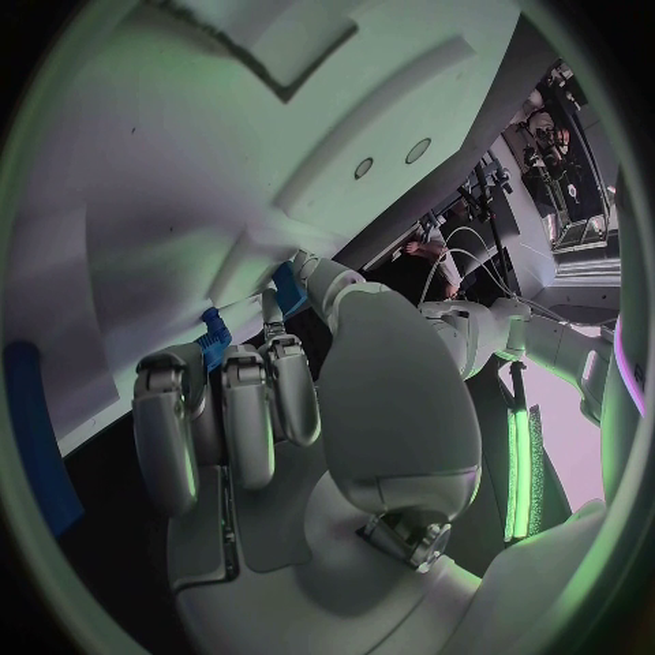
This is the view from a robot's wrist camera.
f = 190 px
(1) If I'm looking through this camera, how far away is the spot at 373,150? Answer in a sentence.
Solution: Its depth is about 2.9 in.
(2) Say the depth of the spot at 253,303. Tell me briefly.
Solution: About 7.1 in.
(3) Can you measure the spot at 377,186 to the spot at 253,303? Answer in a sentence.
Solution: It comes to 5.6 in.
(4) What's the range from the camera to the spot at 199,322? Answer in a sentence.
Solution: Its depth is about 4.9 in.
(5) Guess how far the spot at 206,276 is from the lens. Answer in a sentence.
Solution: That's 3.4 in.
